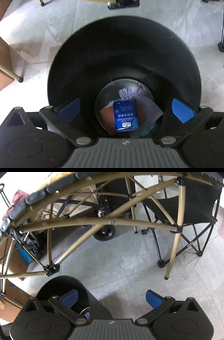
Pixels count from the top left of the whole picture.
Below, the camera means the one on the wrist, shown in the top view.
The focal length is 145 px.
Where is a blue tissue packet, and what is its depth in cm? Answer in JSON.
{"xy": [125, 115], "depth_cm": 32.5}
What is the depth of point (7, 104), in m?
0.422
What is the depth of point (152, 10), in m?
0.615
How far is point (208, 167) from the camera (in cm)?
3.8
